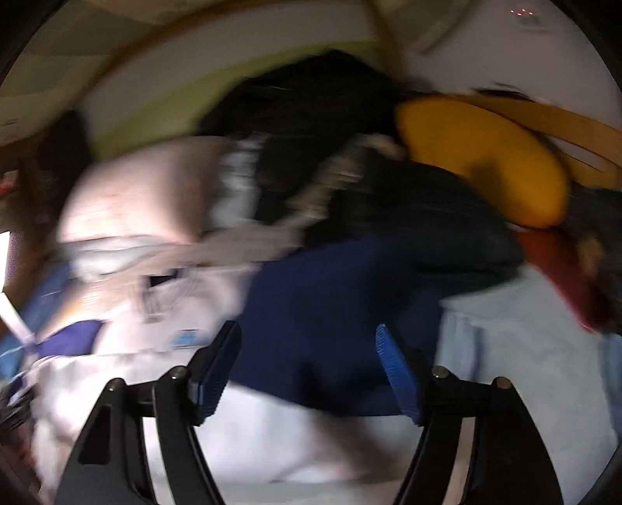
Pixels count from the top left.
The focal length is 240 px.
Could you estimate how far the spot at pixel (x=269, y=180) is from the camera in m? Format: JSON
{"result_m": 0.516}
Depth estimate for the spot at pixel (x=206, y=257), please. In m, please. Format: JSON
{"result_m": 0.508}
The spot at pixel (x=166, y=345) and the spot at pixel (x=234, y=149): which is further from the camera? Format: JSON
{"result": "spot at pixel (x=234, y=149)"}
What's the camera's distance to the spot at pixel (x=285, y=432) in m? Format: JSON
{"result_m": 0.171}
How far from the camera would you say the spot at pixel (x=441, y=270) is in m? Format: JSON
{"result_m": 0.224}
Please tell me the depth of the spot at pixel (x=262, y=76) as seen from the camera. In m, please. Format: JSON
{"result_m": 0.609}
